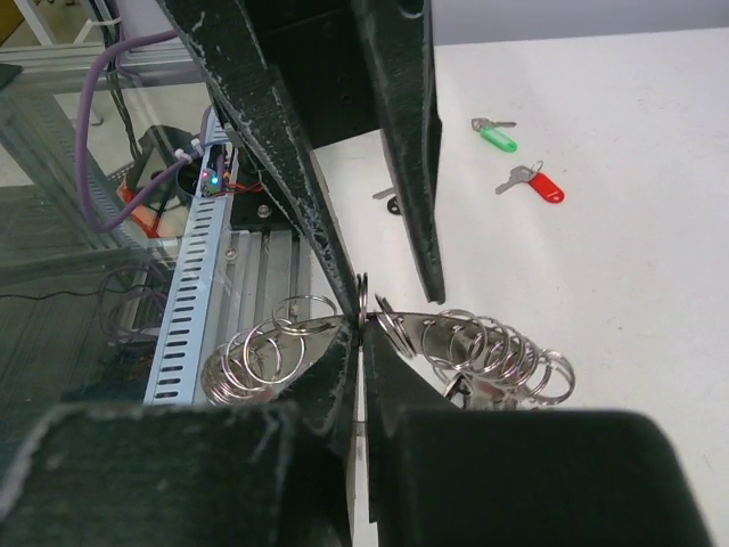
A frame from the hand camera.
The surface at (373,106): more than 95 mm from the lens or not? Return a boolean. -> True
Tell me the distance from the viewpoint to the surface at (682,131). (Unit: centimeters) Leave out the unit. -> 50.8
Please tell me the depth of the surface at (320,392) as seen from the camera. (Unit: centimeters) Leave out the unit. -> 8.6
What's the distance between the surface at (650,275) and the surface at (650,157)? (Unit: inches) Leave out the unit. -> 6.7
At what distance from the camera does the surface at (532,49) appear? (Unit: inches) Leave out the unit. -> 24.9
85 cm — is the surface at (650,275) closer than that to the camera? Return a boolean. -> True
